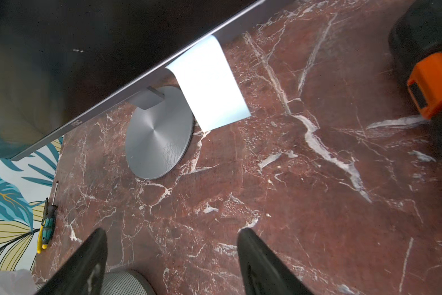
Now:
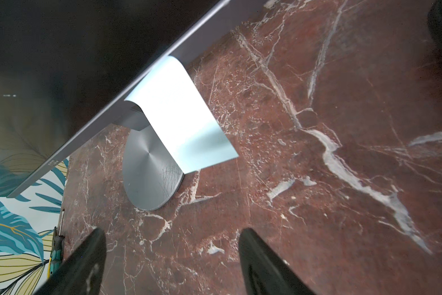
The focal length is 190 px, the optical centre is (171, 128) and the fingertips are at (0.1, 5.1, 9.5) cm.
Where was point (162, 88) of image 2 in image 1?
[199, 61]
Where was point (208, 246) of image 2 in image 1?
[204, 207]
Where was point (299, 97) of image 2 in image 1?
[291, 89]
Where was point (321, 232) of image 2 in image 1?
[298, 192]
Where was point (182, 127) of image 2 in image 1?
[212, 95]
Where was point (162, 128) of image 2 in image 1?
[192, 94]
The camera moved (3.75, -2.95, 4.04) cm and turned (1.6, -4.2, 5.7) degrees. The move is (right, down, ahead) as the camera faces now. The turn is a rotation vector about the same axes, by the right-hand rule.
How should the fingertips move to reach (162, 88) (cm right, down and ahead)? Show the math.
In image 1: (199, 61)
Lens distortion: small
Corrected for the turn = (199, 61) rotated by (-1.6, 4.2, -5.7) degrees = (206, 63)
Parallax in x = 206 − 162 = 44 px
Pixels from centre = 206 − 171 = 35 px
Depth = (focal length × move right − pixels from centre × move ahead) ÷ parallax = (190 × 3.75 − 35 × 4.04) ÷ 44 = (712.5 − 141.4) ÷ 44 = 571.1 ÷ 44 = 13.0 cm
Right of the camera = (x − centre x) × depth ÷ focal length = (162 − 171) × 13.0 ÷ 190 = -0.6 cm
Down from the camera = (y − centre y) × depth ÷ focal length = (88 − 128) × 13.0 ÷ 190 = -2.7 cm
Offset = (right, down, depth) − fingertips = (-0.6, -2.7, 13.0) − (0.1, 5.1, 9.5) = (-0.7, -7.8, 3.5) cm
Would the fingertips close on that exact spot? no
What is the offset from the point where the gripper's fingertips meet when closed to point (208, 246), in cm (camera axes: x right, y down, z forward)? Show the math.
In image 1: (204, 207)
Lens distortion: small
Corrected for the turn = (204, 207) rotated by (-1.6, 4.2, -5.7) degrees = (227, 210)
Parallax in y = 210 − 246 = -36 px
Pixels from centre = 210 − 128 = 82 px
Depth = (focal length × move down − pixels from centre × move ahead) ÷ parallax = (190 × (-2.95) − 82 × 4.04) ÷ (-36) = (-560.5 − 331.28) ÷ (-36) = -891.78 ÷ (-36) = 24.8 cm
Right of the camera ≈ 4.8 cm
Down from the camera ≈ 14.4 cm
Offset = (right, down, depth) − fingertips = (4.8, 14.4, 24.8) − (0.1, 5.1, 9.5) = (4.7, 9.3, 15.3) cm
Would the fingertips close on that exact spot? no
